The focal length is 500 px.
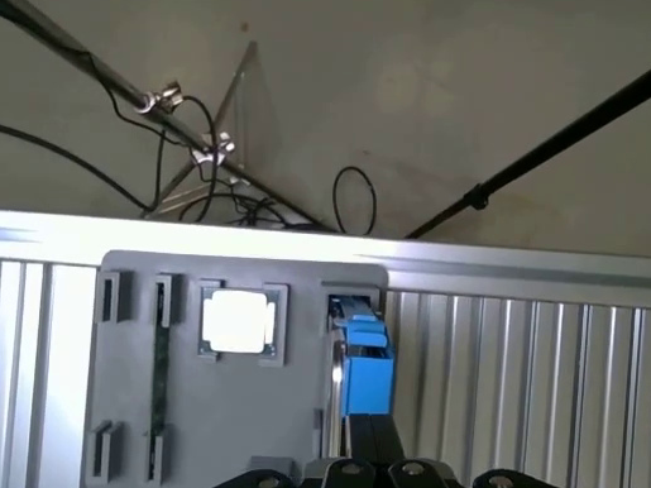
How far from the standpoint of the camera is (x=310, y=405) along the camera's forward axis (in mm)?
362

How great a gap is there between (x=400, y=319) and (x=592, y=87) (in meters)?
1.137

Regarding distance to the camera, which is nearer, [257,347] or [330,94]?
[257,347]

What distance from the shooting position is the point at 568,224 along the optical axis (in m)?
1.209

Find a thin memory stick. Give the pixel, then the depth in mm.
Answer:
(162,367), 355 mm

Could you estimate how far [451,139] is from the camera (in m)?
1.212

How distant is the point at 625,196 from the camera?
1212 mm

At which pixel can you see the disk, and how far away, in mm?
(364, 378), 210 mm

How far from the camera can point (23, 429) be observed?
367mm

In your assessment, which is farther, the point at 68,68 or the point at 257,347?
the point at 68,68

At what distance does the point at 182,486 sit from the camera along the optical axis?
36.2cm

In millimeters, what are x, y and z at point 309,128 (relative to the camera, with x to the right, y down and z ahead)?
(-40, -281, 1208)

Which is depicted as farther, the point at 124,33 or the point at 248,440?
the point at 124,33

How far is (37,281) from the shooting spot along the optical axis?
368 mm

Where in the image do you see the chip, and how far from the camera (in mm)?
(238,321), 348 mm

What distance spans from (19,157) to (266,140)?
603 millimetres

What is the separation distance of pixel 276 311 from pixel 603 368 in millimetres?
249

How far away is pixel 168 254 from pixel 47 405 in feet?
0.472

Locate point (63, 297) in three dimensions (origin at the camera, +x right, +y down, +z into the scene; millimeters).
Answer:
(-193, 40, 368)

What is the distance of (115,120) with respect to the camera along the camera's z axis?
1209 millimetres

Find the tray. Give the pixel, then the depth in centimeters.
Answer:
(296, 362), 36.2 centimeters
